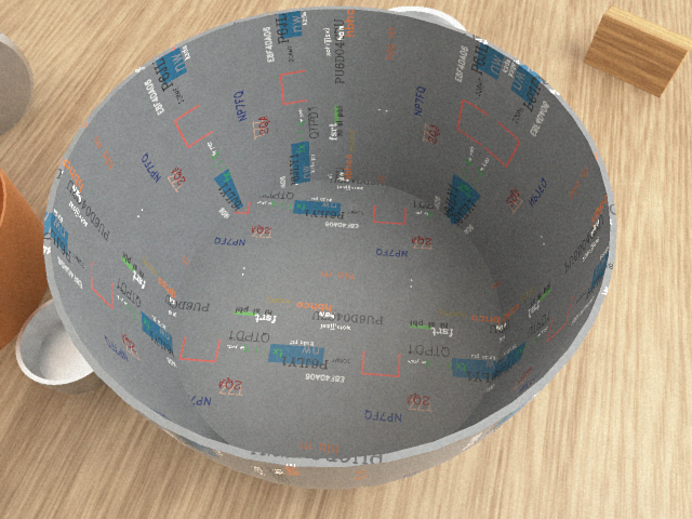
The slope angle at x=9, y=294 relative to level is 89°.
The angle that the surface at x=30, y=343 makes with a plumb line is 5°.
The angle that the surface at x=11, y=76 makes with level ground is 90°.
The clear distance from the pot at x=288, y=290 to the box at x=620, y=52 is 179 mm.
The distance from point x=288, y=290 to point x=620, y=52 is 304 mm.
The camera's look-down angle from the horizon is 59°.
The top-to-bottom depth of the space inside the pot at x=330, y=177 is 116 mm.
